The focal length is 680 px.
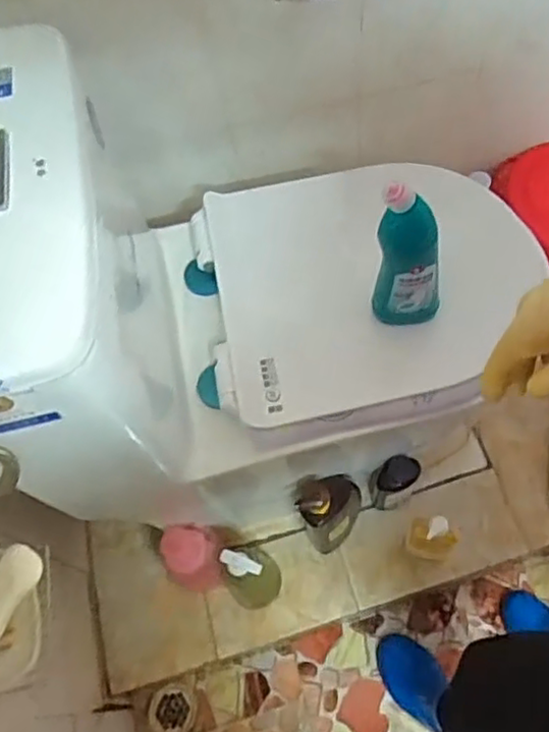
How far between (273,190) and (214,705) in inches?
34.48

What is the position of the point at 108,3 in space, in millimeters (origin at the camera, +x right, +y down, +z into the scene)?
(-196, -429, 787)

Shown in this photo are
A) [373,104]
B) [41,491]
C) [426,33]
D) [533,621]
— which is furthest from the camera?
[533,621]

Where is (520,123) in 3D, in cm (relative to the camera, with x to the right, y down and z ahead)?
(46.2, -45.5, 120.6)

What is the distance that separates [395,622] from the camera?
1257 mm

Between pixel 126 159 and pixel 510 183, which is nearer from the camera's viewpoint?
pixel 126 159

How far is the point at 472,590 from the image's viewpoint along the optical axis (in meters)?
1.26

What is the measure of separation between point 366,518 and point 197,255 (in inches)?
22.03

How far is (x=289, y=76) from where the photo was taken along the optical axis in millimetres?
1002

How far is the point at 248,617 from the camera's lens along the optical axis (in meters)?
1.17

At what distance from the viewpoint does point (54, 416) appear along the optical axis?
1.899 ft

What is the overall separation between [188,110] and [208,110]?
0.03 m

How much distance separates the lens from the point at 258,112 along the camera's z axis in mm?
1056

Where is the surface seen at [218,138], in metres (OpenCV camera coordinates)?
(-0.090, -0.365, 1.070)

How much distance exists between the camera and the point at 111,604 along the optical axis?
115.5 cm

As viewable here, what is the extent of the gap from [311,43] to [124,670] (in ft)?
3.32

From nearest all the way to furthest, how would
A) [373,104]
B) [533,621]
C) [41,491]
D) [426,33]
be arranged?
[41,491] → [426,33] → [373,104] → [533,621]

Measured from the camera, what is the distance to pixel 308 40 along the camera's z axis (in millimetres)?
926

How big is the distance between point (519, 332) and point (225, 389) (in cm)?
45.8

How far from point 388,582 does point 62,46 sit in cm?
93.3

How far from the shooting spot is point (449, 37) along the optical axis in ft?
3.15

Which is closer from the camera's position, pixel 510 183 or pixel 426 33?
pixel 426 33

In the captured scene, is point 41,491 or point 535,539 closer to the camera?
point 41,491
